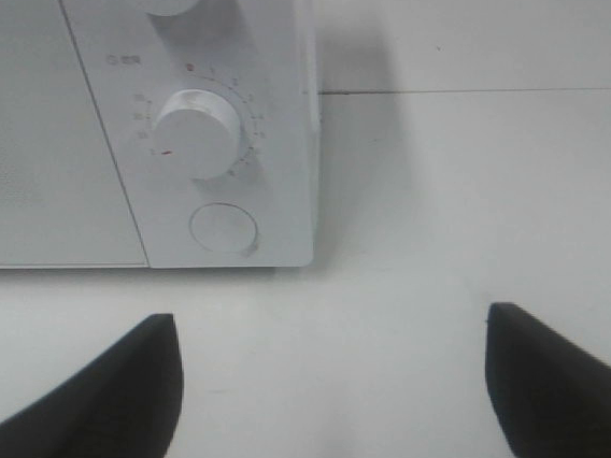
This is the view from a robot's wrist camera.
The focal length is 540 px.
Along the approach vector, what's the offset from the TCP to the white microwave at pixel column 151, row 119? Along the gripper's pointing direction, the white microwave at pixel column 151, row 119 lies ahead of the fingertips by 15.1 centimeters.
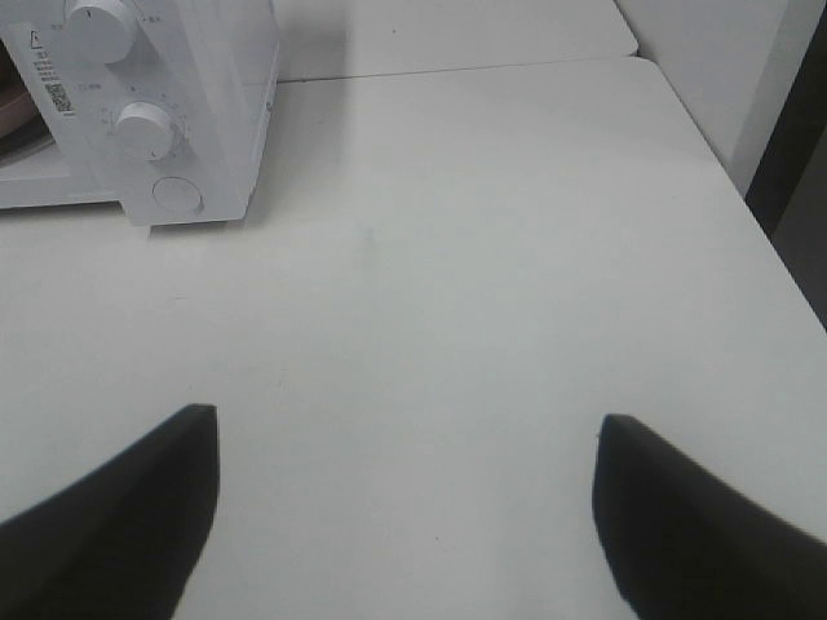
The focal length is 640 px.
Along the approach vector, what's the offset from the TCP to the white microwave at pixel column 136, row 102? Along the gripper's pointing direction, the white microwave at pixel column 136, row 102 lies ahead of the fingertips by 36.9 centimeters.
